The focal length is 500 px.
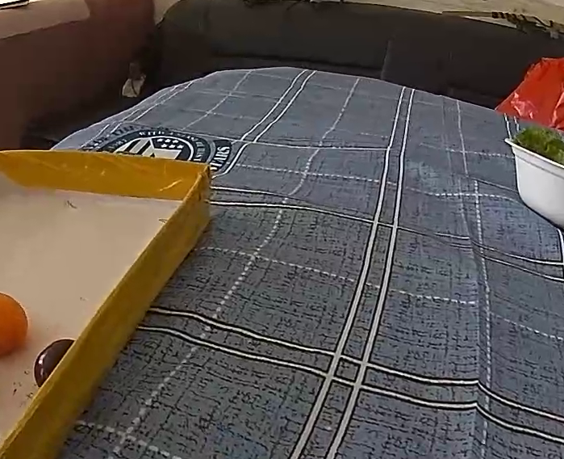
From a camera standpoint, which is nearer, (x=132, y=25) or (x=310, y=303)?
(x=310, y=303)

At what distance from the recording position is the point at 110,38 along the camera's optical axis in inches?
63.14

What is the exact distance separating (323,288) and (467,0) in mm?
1602

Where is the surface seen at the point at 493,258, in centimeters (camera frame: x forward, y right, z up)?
(33.9, 15.4, -1.3)

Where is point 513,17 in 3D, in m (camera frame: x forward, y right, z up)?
(1.444, 0.800, 0.753)

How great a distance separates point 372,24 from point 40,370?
5.006 feet

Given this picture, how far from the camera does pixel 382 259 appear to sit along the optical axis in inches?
12.66

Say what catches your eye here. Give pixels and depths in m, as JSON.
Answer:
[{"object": "shallow yellow-edged tray", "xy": [160, 252], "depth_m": 0.267}, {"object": "red bag", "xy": [552, 94], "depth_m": 0.988}, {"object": "blue checked cloth", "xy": [427, 365], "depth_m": 0.242}]

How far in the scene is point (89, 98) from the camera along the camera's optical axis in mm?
1561

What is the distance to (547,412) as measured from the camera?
217 millimetres

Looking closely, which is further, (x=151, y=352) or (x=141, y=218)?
(x=141, y=218)

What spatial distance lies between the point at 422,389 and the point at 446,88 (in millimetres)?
1359

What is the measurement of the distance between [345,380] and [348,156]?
0.930 ft

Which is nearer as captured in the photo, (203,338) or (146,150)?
(203,338)

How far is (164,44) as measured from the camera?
1648mm

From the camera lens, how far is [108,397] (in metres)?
0.21

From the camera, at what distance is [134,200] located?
1.227ft

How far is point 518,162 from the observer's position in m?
0.39
